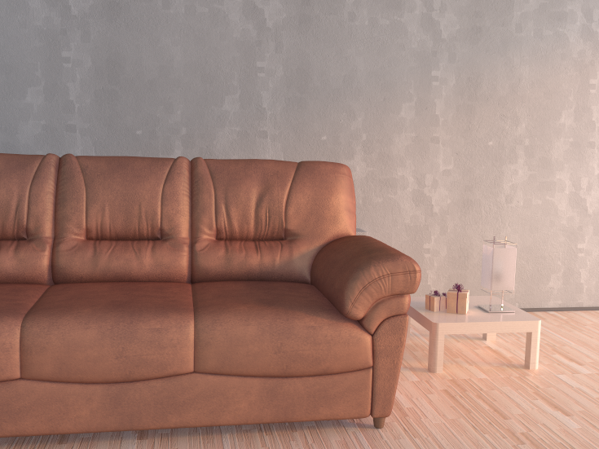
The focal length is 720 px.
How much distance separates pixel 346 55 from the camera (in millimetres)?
4213

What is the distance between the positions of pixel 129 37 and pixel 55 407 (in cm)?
226

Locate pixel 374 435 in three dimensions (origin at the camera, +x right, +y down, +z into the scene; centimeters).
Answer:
(27, 77, 261)

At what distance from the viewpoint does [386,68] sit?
4.26m

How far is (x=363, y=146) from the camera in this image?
429 cm

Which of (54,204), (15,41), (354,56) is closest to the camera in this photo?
(54,204)

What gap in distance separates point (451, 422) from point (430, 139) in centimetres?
207

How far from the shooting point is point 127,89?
4035 mm

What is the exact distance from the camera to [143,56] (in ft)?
13.2

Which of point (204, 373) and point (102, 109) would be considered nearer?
point (204, 373)

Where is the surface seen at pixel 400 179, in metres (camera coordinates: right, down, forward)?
(0.61, -0.27, 4.36)

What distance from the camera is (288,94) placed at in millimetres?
4183

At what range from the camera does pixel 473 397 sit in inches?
119

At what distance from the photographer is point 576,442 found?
2.57 m

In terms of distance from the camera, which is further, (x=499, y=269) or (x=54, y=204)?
(x=499, y=269)

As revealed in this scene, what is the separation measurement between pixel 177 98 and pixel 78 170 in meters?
1.10

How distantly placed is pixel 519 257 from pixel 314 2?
2.03 meters

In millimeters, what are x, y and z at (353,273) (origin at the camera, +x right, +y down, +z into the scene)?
(194, 176, 2598)

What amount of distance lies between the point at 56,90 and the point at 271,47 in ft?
3.94

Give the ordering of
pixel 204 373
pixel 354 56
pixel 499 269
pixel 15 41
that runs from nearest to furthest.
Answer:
pixel 204 373
pixel 499 269
pixel 15 41
pixel 354 56

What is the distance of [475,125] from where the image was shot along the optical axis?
4395 mm

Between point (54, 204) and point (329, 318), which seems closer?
point (329, 318)

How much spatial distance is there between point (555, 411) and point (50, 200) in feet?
7.37
